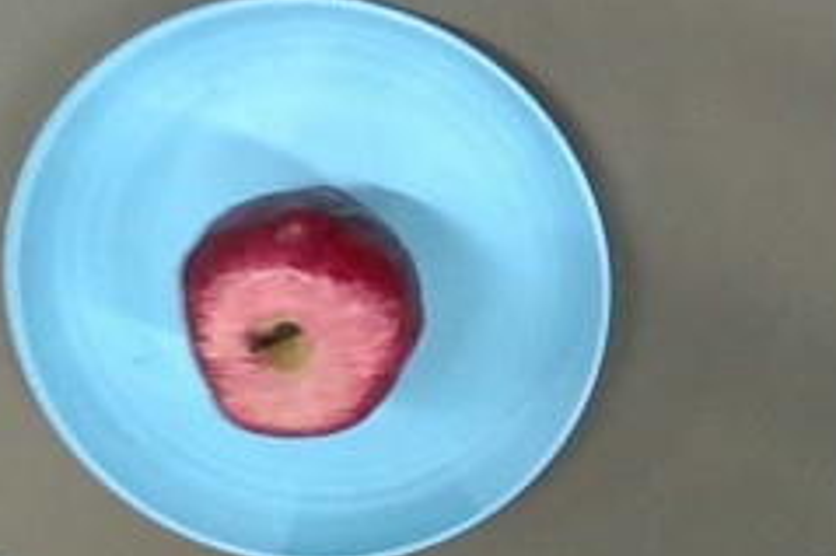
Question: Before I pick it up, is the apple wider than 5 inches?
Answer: Nope

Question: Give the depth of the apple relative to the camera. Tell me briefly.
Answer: About 15.1 inches from the camera.

